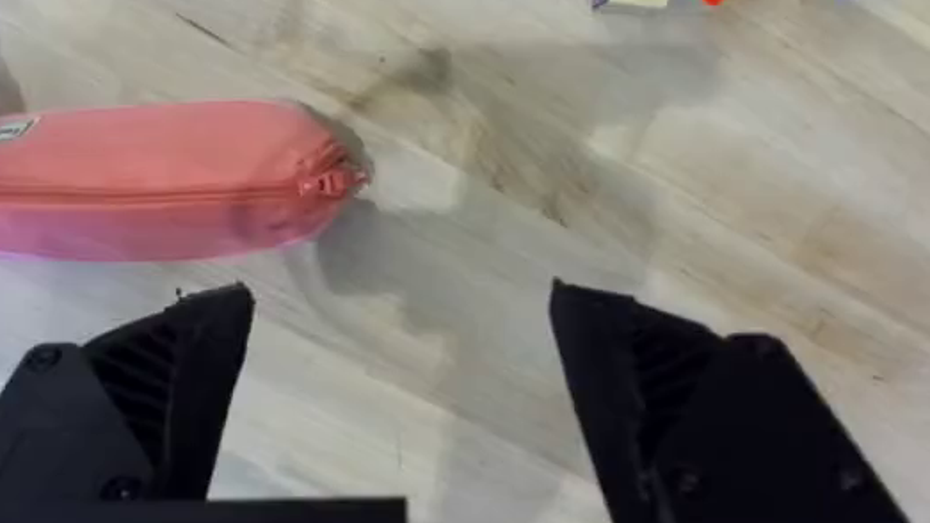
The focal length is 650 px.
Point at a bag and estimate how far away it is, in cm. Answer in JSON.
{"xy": [194, 180], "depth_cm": 30.2}
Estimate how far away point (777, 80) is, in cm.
36.7
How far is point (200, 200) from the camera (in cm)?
30.0
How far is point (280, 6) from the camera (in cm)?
36.0
